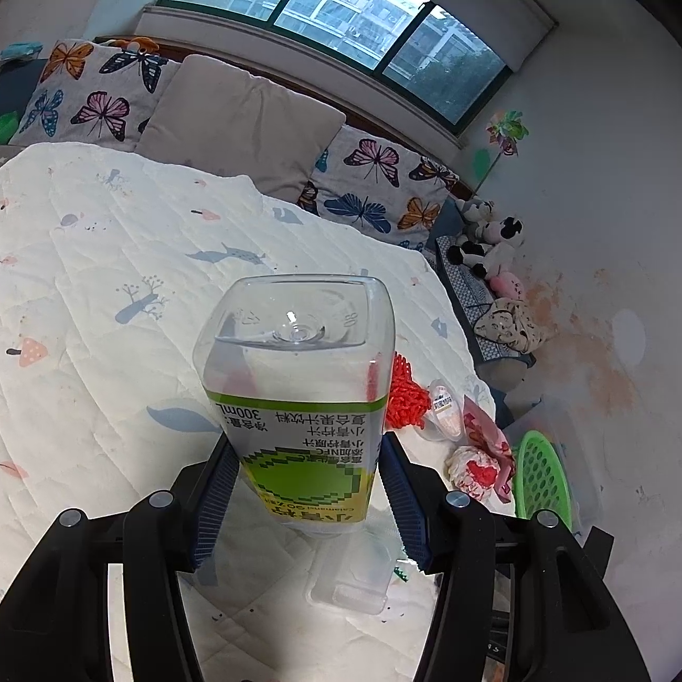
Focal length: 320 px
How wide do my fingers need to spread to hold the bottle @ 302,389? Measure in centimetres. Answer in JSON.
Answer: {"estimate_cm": 4.9}
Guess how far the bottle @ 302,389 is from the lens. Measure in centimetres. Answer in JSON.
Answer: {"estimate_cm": 7.9}
